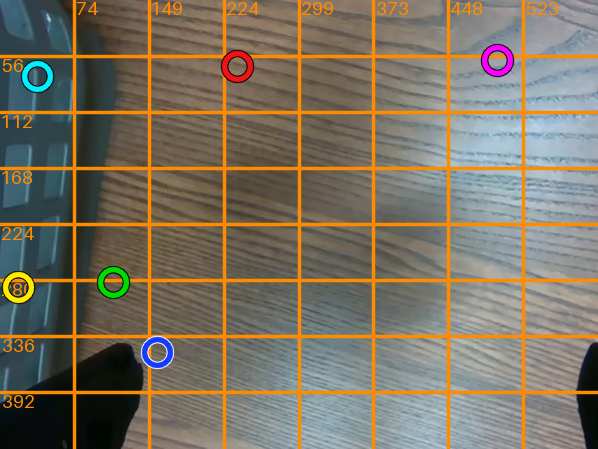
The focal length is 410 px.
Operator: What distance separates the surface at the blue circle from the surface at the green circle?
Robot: Estimated: 5.3 cm.
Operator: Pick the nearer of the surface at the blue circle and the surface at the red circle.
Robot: The surface at the red circle is closer.
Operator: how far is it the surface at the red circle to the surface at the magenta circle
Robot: Close to 13.7 cm.
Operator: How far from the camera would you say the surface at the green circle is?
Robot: Looks like 27.0 cm.
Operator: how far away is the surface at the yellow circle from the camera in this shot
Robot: It's 19.7 cm away.
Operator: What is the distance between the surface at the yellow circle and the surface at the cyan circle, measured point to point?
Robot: About 9.5 cm.
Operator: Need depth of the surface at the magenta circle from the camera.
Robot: That's 19.5 cm.
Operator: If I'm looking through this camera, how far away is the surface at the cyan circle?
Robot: Around 17.8 cm.
